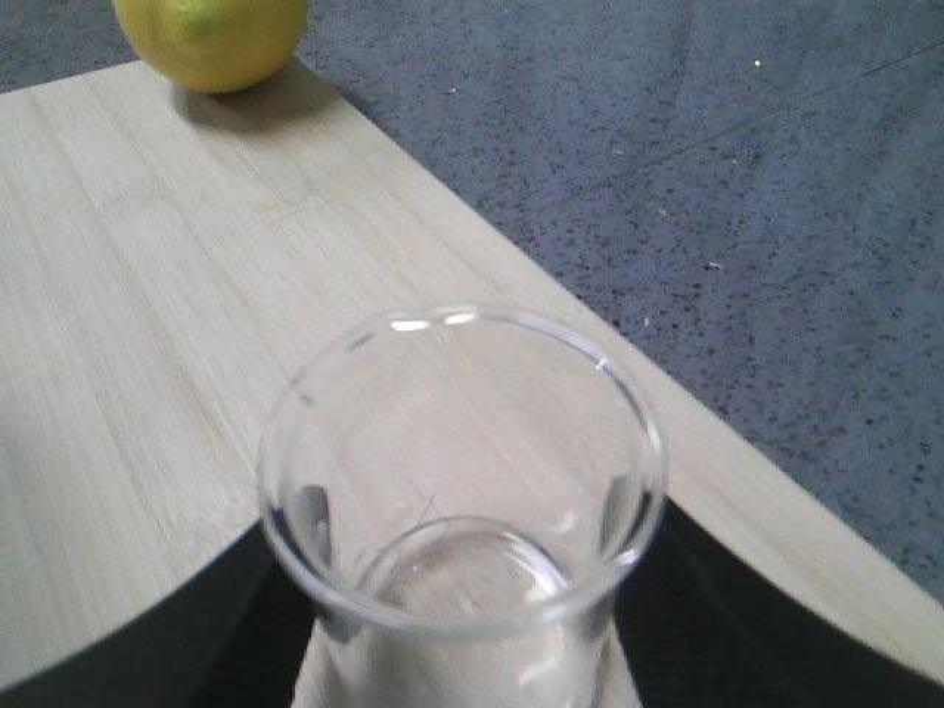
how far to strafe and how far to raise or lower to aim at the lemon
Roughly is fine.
Left 83 mm and up 77 mm.
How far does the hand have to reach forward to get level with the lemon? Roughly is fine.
Roughly 154 mm.
